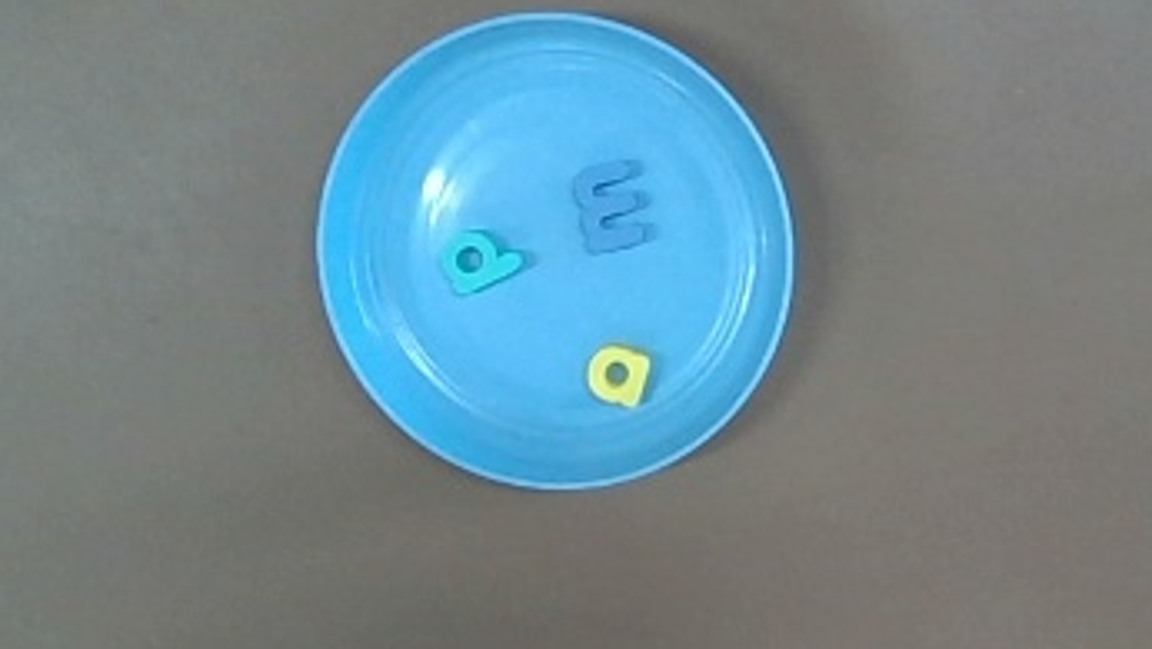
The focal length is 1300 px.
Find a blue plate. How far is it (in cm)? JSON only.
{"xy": [551, 208], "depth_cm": 54.9}
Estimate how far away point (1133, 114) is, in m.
0.544
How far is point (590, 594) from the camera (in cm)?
58.2
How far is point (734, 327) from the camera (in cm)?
55.1
